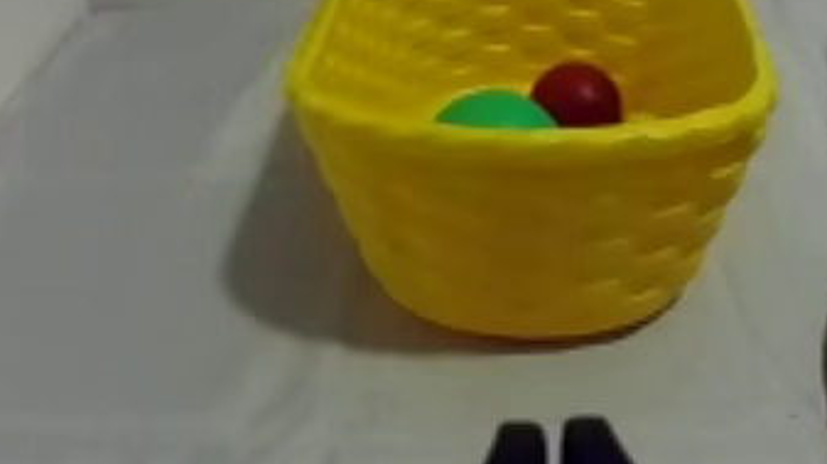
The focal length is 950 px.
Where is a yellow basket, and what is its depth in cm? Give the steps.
Pixel: (533, 232)
Edge pixels: (300, 120), (764, 120)
Span in pixels = 764 − 300 = 464 px
Actual span ≈ 16.3 cm
Distance = focal length × actual span / span in pixels = 950 × 16.3 / 464 = 33.4 cm
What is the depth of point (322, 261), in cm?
42.9
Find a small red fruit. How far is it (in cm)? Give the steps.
Pixel: (577, 94)
Edge pixels: (533, 94), (619, 94)
Span in pixels = 619 − 533 = 86 px
Actual span ≈ 4.2 cm
Distance = focal length × actual span / span in pixels = 950 × 4.2 / 86 = 46.4 cm
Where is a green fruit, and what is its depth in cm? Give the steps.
Pixel: (499, 101)
Edge pixels: (442, 109), (543, 109)
Span in pixels = 543 − 442 = 101 px
Actual span ≈ 4.6 cm
Distance = focal length × actual span / span in pixels = 950 × 4.6 / 101 = 43.3 cm
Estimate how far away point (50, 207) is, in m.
0.483
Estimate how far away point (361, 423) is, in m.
0.351
